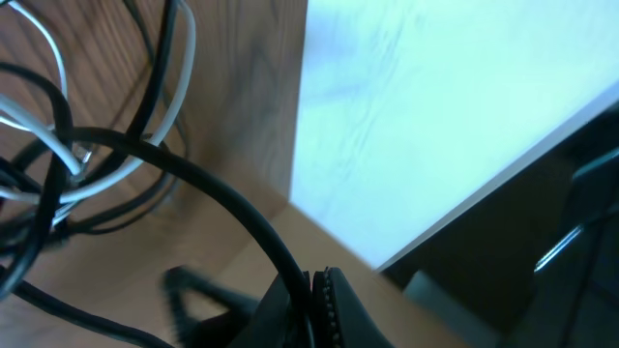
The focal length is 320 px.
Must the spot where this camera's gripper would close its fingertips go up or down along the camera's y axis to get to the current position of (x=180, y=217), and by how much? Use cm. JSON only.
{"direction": "down", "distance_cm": 4.1}

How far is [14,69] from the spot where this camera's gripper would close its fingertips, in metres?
0.269

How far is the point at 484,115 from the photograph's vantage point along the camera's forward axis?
384 mm

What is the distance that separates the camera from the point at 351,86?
19.59 inches

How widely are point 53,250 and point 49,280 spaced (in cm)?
5.6

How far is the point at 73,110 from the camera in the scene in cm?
27.4

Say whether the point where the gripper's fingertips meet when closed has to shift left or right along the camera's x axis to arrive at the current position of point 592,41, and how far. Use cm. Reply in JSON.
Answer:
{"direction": "right", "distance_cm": 24.5}

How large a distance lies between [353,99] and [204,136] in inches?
9.52

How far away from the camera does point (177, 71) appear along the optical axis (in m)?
0.339

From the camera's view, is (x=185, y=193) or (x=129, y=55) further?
(x=185, y=193)

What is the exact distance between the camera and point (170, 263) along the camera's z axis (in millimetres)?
634

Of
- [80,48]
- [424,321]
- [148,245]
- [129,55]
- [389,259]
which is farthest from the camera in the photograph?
[424,321]

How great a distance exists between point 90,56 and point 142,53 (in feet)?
0.151

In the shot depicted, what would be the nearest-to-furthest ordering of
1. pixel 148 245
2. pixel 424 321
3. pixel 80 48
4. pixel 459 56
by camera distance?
pixel 80 48, pixel 459 56, pixel 148 245, pixel 424 321

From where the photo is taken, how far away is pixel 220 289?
213 millimetres

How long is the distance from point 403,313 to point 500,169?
66.4cm

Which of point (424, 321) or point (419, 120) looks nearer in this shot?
point (419, 120)

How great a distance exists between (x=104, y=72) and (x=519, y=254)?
1308 millimetres

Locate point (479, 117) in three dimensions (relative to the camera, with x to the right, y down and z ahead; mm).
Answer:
(209, -71, 390)

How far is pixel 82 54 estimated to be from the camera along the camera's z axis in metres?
0.251

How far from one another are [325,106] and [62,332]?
22.04 inches

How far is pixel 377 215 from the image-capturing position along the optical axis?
0.735m

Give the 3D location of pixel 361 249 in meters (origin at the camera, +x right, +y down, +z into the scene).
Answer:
(0.149, 0.230, 0.955)

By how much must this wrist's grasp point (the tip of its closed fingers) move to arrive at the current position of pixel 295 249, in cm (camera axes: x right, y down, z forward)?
(-5.1, 20.5, 89.8)

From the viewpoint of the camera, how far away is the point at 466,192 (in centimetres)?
49.3

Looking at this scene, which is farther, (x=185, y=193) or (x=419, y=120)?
(x=185, y=193)

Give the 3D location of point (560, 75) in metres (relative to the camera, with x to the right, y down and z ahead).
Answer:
(0.243, -0.096, 0.304)
